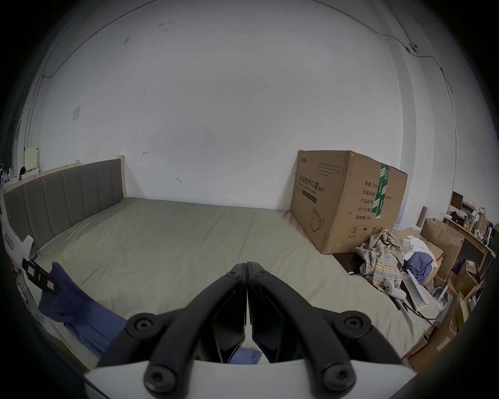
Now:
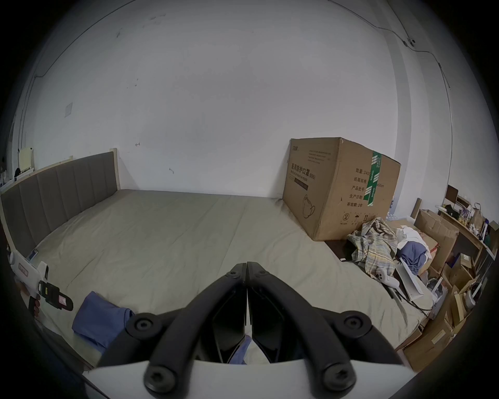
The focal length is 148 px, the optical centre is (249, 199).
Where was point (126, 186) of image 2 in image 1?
[133, 195]
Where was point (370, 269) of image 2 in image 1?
[378, 282]
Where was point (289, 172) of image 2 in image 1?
[297, 184]
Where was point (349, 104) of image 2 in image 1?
[356, 115]
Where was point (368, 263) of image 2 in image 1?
[376, 276]
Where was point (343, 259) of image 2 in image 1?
[351, 273]
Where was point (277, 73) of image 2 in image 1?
[285, 84]
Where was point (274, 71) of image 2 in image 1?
[282, 83]
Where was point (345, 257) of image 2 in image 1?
[353, 270]
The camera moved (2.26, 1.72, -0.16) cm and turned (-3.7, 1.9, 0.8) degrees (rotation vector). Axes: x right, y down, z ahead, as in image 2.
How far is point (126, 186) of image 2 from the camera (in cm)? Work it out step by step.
Same point in image 1: (133, 195)
Lens distortion: too large to triangulate
Estimated depth ≈ 106.8 cm
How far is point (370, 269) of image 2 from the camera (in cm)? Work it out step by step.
Same point in image 1: (378, 282)
Lens distortion: too large to triangulate
Estimated depth ≈ 43.4 cm
